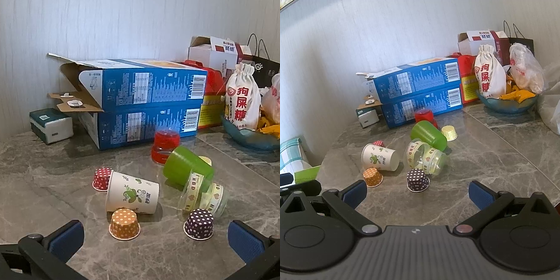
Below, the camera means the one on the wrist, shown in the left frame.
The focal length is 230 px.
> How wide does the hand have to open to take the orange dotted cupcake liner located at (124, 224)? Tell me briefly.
It's about 45 millimeters across.
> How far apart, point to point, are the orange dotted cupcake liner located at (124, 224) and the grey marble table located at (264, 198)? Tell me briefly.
Roughly 291 millimeters.
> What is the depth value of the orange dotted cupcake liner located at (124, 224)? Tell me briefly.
The camera is 318 millimeters from the orange dotted cupcake liner located at (124, 224).
